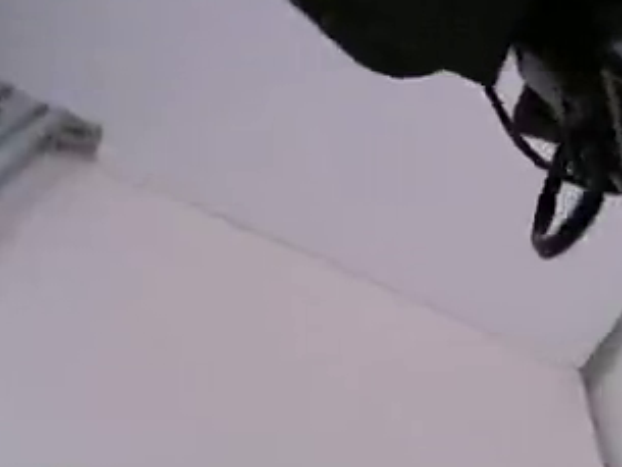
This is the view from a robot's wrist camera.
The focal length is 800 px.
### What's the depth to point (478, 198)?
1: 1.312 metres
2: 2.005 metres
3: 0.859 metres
3

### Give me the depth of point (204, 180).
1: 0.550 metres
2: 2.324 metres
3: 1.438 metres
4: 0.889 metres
4

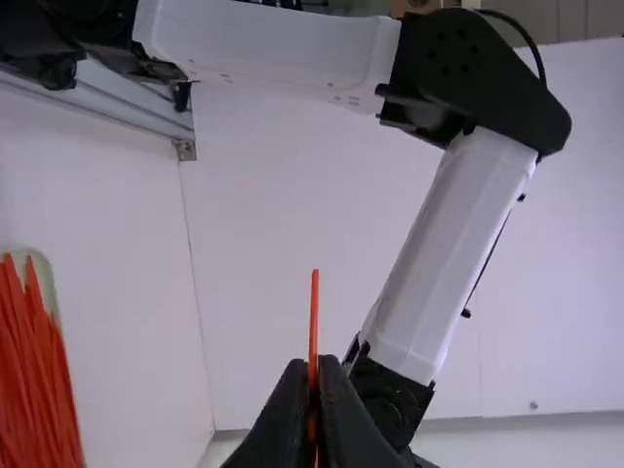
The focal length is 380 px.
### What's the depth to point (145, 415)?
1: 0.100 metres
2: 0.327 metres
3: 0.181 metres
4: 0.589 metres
4

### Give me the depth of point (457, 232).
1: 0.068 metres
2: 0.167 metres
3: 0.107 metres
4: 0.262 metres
4

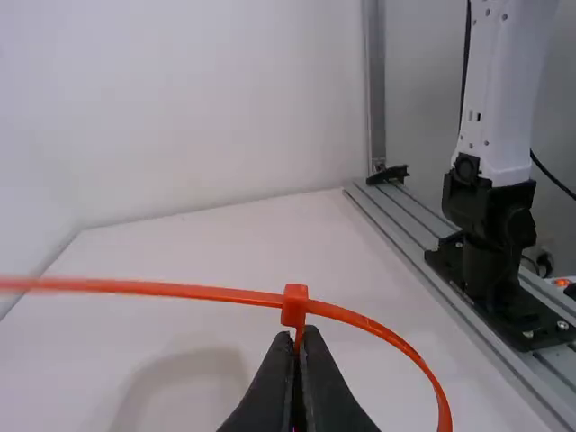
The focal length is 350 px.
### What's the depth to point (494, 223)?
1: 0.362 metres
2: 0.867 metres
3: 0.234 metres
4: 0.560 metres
1

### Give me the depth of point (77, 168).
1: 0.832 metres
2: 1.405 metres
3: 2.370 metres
1

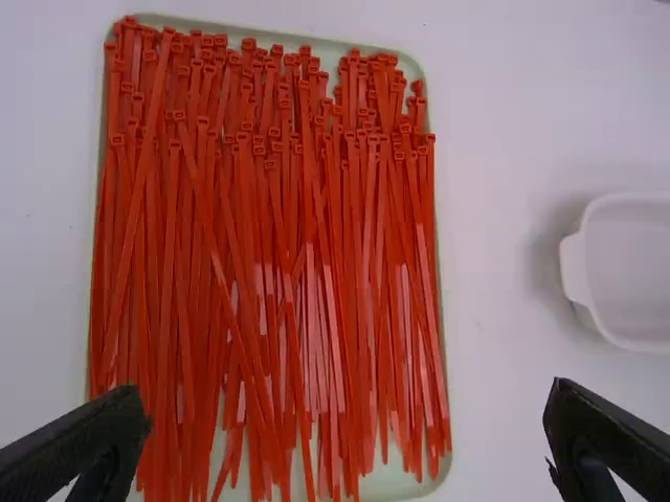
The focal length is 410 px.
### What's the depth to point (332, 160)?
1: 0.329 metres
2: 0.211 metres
1

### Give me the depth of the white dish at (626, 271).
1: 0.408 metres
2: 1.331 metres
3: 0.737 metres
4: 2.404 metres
1

